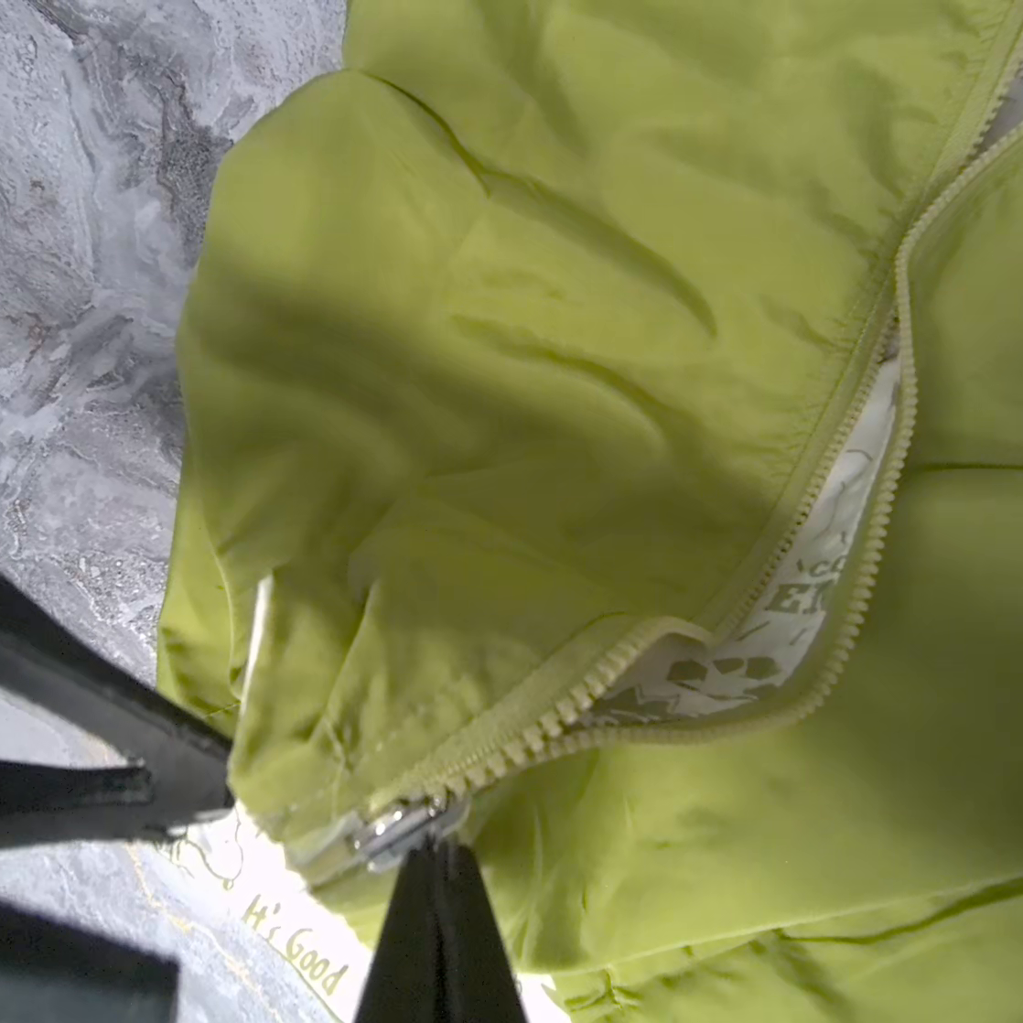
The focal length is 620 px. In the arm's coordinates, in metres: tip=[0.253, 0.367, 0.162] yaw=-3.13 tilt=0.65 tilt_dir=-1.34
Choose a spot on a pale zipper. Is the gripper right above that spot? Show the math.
Pale zipper: pixel (416, 817)
Where the gripper would land: (489, 749)
Offset right in the image ≈ -0.002 m
Offset up in the image ≈ 0.009 m (measured parallel to the ground, though from here the point appears below the landing spot)
Image right, in the arm's axes = (cos(yaw), sin(yaw)) = (cos(-3.13), sin(-3.13)) = (-1.000, -0.012)
Image up, in the arm's axes = (-sin(yaw), cos(yaw)) = (0.012, -1.000)
Move = offset right · image right + offset up · image up = -0.002 · (-1.000, -0.012) + 0.009 · (0.012, -1.000) = (0.002, -0.009) m
New position = tip + move = (0.253, 0.367) + (0.002, -0.009) = (0.255, 0.358) m
Length of the move = √(0.002² + (-0.009)²) = 0.009 m
Lined up (within 0.02 m)? 0.009 < 0.02, so yes
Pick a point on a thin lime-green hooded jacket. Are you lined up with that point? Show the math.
Thin lime-green hooded jacket: pixel (764, 509)
Where the gripper would land: (489, 749)
Offset right in the image ≈ 0.096 m
Offset up in the image ≈ 0.075 m
Image right, in the arm's axes = (cos(yaw), sin(yaw)) = (cos(-3.13), sin(-3.13)) = (-1.000, -0.012)
Image up, in the arm's axes = (-sin(yaw), cos(yaw)) = (0.012, -1.000)
Move = offset right · image right + offset up · image up = 0.096 · (-1.000, -0.012) + 0.075 · (0.012, -1.000) = (-0.095, -0.076) m
New position = tip + move = (0.253, 0.367) + (-0.095, -0.076) = (0.158, 0.291) m
Length of the move = √((-0.095)² + (-0.076)²) = 0.122 m
Lined up (within 0.02 m)? 0.122 ≥ 0.02, so no
